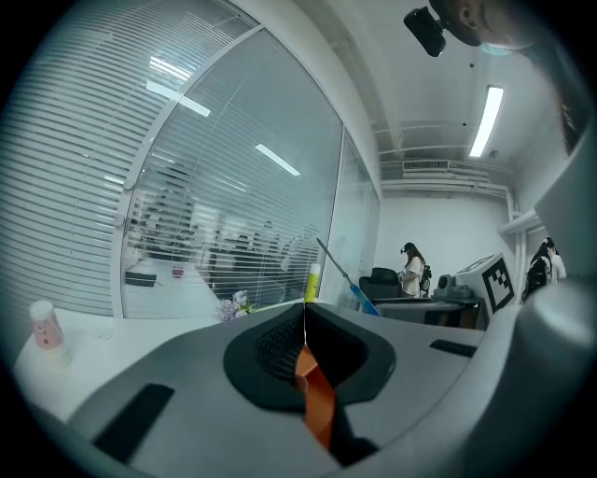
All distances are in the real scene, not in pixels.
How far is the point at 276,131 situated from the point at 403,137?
9.383 feet

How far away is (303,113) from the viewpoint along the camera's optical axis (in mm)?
725

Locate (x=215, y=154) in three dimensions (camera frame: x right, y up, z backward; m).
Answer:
(-0.303, 0.298, -0.418)

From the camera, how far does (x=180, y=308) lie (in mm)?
360

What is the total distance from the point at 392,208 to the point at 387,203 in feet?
0.575

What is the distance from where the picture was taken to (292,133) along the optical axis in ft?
2.238

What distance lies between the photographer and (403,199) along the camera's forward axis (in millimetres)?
2753

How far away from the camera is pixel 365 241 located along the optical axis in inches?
79.43

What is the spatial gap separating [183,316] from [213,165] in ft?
1.767

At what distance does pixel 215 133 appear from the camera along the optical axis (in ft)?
1.310

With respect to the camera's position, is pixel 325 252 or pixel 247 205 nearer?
pixel 247 205

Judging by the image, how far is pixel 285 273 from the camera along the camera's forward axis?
766 mm

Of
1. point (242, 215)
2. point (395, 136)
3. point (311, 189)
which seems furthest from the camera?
point (395, 136)

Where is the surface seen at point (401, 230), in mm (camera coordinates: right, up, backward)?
(2213, 156, -2694)

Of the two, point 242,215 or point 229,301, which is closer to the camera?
point 229,301

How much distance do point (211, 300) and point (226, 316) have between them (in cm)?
9.4

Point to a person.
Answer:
(411, 268)

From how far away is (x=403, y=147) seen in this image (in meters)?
2.112
